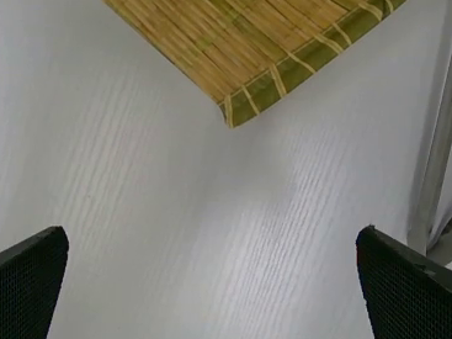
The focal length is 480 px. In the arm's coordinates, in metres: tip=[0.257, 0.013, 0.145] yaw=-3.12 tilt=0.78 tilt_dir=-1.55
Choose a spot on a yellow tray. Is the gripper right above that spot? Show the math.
Yellow tray: at (246, 44)
Where the gripper would land: (211, 183)
Error right in the image ≈ 0.018 m
Error up in the image ≈ 0.076 m
Image right, in the arm's axes = (cos(yaw), sin(yaw)) = (cos(-3.12), sin(-3.12)) = (-1.000, -0.022)
Image up, in the arm's axes = (-sin(yaw), cos(yaw)) = (0.022, -1.000)
Move = error right × image right + error up × image up = 0.018 × (-1.000, -0.022) + 0.076 × (0.022, -1.000) = (-0.016, -0.076) m
Target = tip + move = (0.257, 0.013) + (-0.016, -0.076) = (0.241, -0.063) m
Distance to move = √((-0.016)² + (-0.076)²) = 0.078 m
Lined up (within 0.02 m)? 0.078 ≥ 0.02, so no
